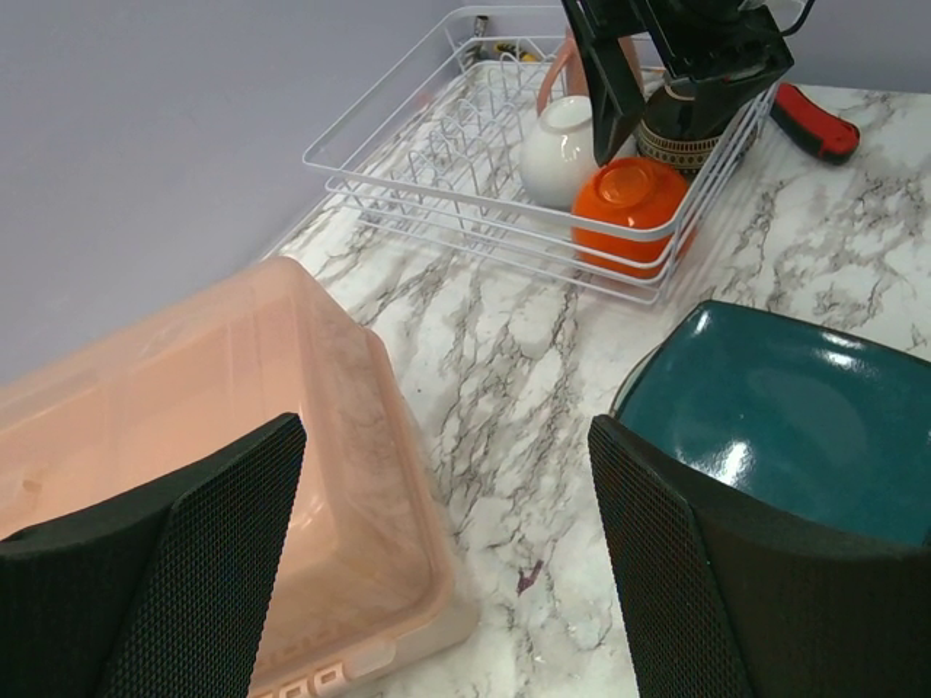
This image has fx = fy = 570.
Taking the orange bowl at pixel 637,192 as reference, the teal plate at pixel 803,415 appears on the right side in the photo.
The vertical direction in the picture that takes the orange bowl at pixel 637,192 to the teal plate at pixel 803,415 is down.
